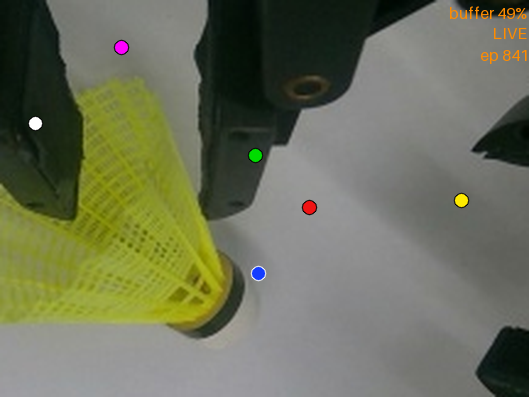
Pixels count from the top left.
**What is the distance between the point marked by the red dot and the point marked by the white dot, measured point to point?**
around 4.5 inches

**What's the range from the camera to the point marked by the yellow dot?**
around 7.7 inches

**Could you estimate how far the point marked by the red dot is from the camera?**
around 7.0 inches

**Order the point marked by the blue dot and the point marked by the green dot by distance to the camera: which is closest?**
the point marked by the green dot

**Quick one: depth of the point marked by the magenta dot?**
around 5.6 inches

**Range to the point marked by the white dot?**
around 2.9 inches

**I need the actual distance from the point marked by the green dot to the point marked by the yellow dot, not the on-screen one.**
around 5.2 inches

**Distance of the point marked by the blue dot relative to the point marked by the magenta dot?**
around 3.3 inches

